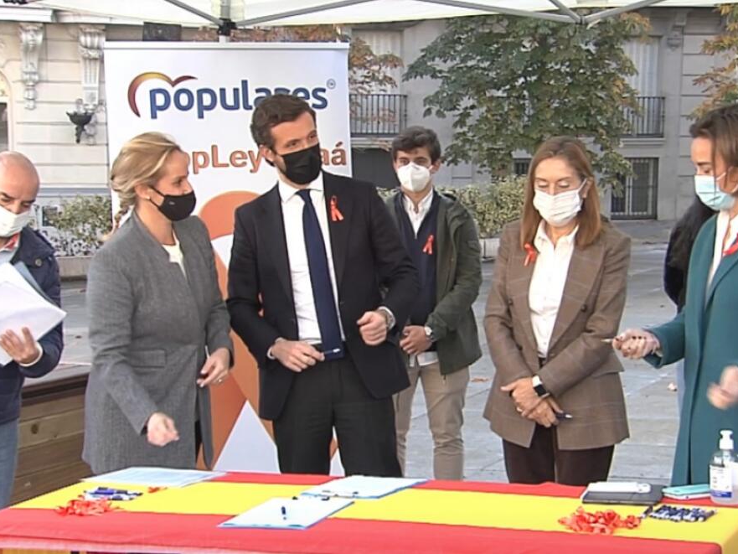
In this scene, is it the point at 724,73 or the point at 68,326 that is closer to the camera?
the point at 68,326

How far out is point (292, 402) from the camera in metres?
4.17

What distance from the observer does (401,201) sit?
5.42 m

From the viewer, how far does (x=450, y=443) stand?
211 inches

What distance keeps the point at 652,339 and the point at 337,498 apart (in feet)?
3.68

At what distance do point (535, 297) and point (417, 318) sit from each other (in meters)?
1.20

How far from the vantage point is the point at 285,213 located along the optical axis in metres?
4.28

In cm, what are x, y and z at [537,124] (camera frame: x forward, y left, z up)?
(2035, -296, 268)

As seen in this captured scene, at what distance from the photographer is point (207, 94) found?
5.28 meters

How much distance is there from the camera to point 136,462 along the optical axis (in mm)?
3784

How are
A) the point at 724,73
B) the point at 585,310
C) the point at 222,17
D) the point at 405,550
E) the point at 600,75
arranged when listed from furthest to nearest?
the point at 724,73 → the point at 600,75 → the point at 222,17 → the point at 585,310 → the point at 405,550

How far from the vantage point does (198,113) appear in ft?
17.3

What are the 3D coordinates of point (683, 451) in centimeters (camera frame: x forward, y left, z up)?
(345, -94, -52)

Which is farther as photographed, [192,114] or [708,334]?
[192,114]

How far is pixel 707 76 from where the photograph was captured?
25673mm

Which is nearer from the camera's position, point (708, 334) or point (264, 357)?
point (708, 334)

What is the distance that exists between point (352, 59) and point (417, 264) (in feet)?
61.9

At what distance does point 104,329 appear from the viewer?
3.68m

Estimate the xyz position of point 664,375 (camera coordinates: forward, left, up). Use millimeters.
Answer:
(9620, -2464, -824)

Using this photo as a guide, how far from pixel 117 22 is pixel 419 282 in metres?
19.6

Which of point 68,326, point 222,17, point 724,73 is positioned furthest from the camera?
point 724,73

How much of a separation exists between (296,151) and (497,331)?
98 centimetres

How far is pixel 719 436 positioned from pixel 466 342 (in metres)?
2.07
